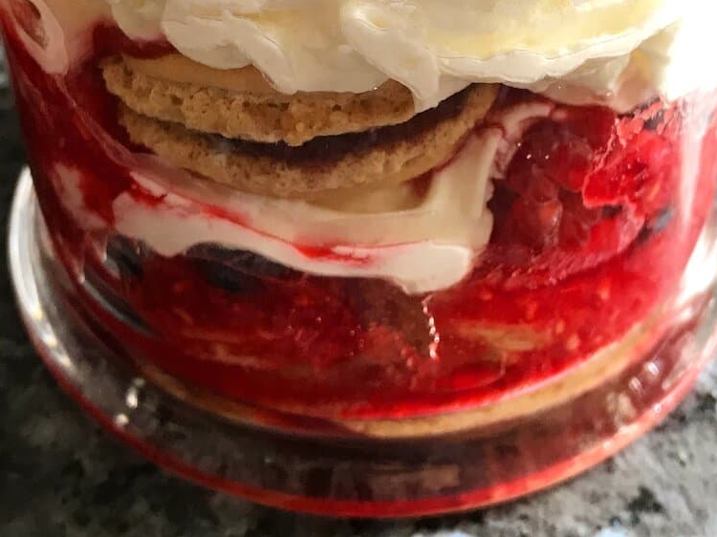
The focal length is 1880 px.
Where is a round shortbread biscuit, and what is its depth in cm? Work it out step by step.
Pixel: (318, 154)
Endpoints: (132, 139), (483, 116)
Span in the image = sqrt((483 - 132)^2 + (139 - 116)^2) = 352 px
Actual span ≈ 5.2 cm
Distance from the camera = focal length * actual span / span in the image = 1880 * 5.2 / 352 = 27.8 cm
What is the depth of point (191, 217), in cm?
29.3
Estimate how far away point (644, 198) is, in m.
0.305
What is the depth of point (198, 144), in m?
0.282
